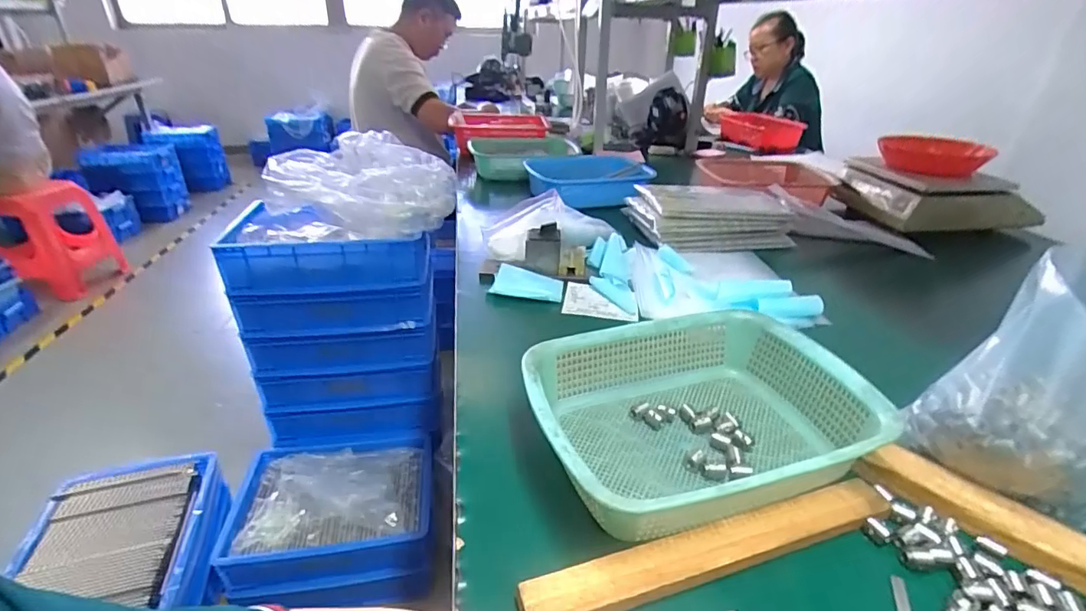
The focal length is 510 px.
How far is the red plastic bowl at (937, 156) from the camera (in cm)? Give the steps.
Opposite edges: (877, 143), (998, 154)
Real size ≈ 26.3 cm
Size in pixels = sqrt((998 - 877)^2 + (154 - 143)^2) = 121 px
Depth = focal length * real size / size in pixels = 510 * 26.3 / 121 = 110.9 cm
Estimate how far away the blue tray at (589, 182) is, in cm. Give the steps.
Opposite edges: (528, 176), (656, 176)
Real size ≈ 31.2 cm
Size in pixels = 656 - 528 = 128 px
Depth = focal length * real size / size in pixels = 510 * 31.2 / 128 = 124.3 cm
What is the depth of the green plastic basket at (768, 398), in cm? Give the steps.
Opposite edges: (564, 472), (869, 381)
Real size ≈ 30.0 cm
Size in pixels = sqrt((869 - 564)^2 + (472 - 381)^2) = 318 px
Depth = focal length * real size / size in pixels = 510 * 30.0 / 318 = 48.1 cm
